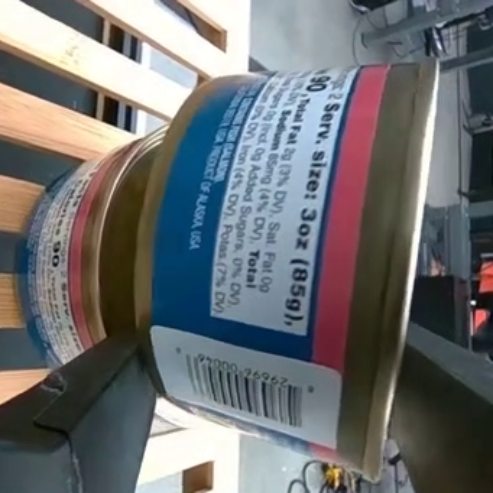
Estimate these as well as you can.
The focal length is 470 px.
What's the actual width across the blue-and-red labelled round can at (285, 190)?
Approx. 4.7 centimeters.
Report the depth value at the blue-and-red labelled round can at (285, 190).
Approx. 7.5 centimeters.
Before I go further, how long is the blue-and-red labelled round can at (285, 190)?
Approx. 6.8 centimeters.
